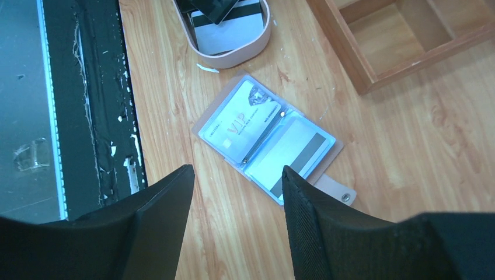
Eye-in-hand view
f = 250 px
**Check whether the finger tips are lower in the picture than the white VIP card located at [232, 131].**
yes

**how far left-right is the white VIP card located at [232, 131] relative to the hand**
0.010 m to the left

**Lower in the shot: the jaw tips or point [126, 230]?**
point [126, 230]

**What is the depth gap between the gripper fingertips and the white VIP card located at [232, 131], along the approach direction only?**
0.119 m

